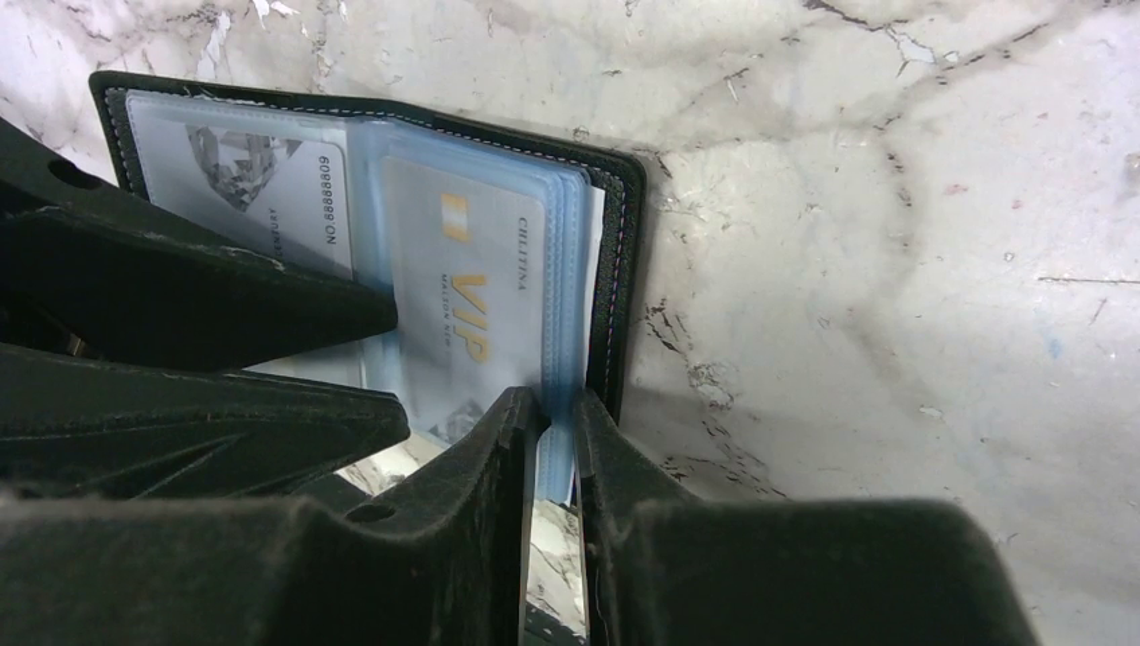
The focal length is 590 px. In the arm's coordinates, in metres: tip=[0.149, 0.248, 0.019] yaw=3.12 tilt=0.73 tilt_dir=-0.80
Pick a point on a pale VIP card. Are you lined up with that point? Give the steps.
Pale VIP card: pixel (464, 225)
Where the gripper would land if lowered vertically: (555, 398)
Offset right in the image ~ -0.023 m
Offset up in the image ~ 0.044 m
Image right, in the arm's axes = (cos(yaw), sin(yaw)) = (cos(3.12), sin(3.12)) = (-1.000, 0.022)
Image up, in the arm's axes = (-sin(yaw), cos(yaw)) = (-0.022, -1.000)
Move = offset right * image right + offset up * image up = -0.023 * (-1.000, 0.022) + 0.044 * (-0.022, -1.000) = (0.022, -0.045) m
Target = tip + move = (0.149, 0.248) + (0.022, -0.045) = (0.171, 0.203) m
Length of the move = sqrt(0.022**2 + (-0.045)**2) = 0.050 m
Lined up (within 0.02 m)? 0.050 >= 0.02, so no
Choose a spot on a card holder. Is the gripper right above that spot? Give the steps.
Card holder: pixel (413, 160)
Where the gripper would land if lowered vertically: (555, 398)
Offset right in the image ~ -0.036 m
Offset up in the image ~ 0.058 m
Image right, in the arm's axes = (cos(yaw), sin(yaw)) = (cos(3.12), sin(3.12)) = (-1.000, 0.022)
Image up, in the arm's axes = (-sin(yaw), cos(yaw)) = (-0.022, -1.000)
Move = offset right * image right + offset up * image up = -0.036 * (-1.000, 0.022) + 0.058 * (-0.022, -1.000) = (0.035, -0.059) m
Target = tip + move = (0.149, 0.248) + (0.035, -0.059) = (0.184, 0.189) m
Length of the move = sqrt(0.035**2 + (-0.059)**2) = 0.069 m
Lined up (within 0.02 m)? 0.069 >= 0.02, so no
